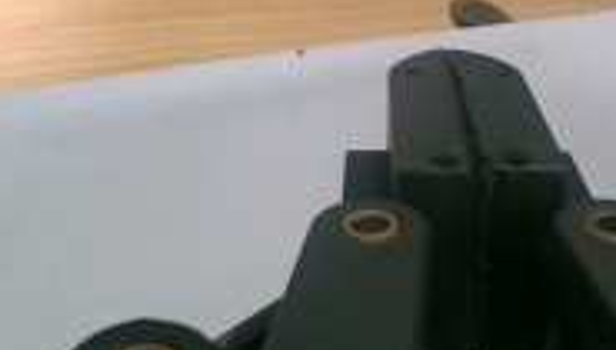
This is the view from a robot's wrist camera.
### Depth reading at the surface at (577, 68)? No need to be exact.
~36 cm

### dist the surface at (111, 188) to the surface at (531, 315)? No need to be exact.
~15 cm

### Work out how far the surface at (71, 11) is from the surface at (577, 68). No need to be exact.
~24 cm

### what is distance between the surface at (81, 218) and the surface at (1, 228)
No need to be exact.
~2 cm

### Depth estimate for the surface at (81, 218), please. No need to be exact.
~21 cm

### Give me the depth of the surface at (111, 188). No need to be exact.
~21 cm

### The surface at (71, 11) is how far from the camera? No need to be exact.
~28 cm

